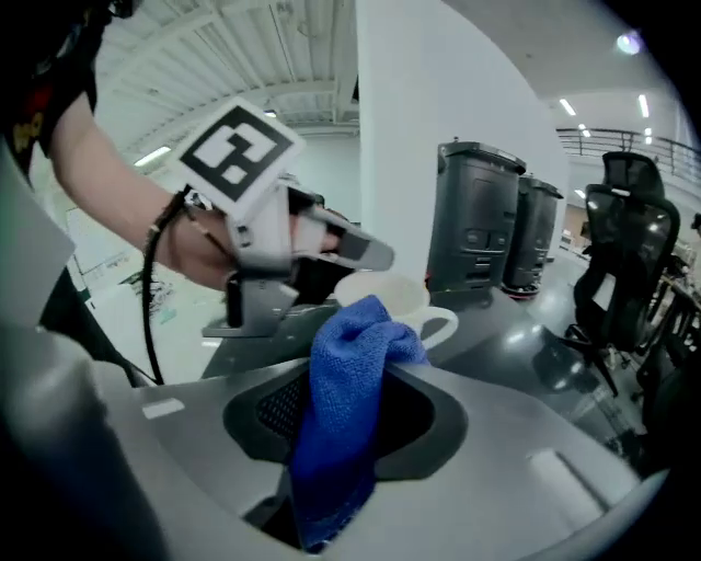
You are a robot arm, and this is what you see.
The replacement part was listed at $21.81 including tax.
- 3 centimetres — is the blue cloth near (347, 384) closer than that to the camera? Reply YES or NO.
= NO
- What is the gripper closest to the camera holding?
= It is holding a blue cloth.
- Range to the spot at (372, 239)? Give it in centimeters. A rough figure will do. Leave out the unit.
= 14
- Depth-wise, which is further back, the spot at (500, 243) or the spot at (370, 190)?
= spot at (500, 243)
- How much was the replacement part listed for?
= $21.81 including tax
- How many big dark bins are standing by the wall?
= There are two big dark bins by the wall.
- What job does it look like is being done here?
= Wiping a mug
